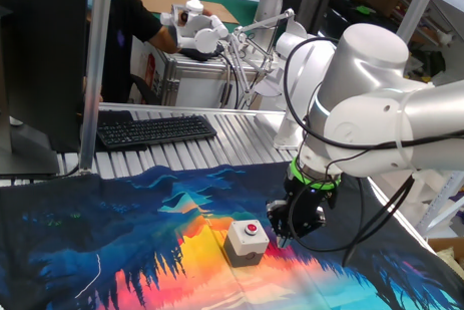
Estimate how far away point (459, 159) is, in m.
0.455
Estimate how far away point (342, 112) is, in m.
0.539
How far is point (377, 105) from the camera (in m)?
0.510
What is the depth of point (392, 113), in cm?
49.5
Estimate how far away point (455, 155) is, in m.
0.454
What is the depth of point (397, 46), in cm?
60.7
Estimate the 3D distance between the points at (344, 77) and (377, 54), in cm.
6.1
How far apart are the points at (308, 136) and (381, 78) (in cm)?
17.7
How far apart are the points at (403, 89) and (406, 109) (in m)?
0.096
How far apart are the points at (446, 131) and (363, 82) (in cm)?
18.9
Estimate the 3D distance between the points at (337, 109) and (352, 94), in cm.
11.6
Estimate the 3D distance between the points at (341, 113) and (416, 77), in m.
0.136
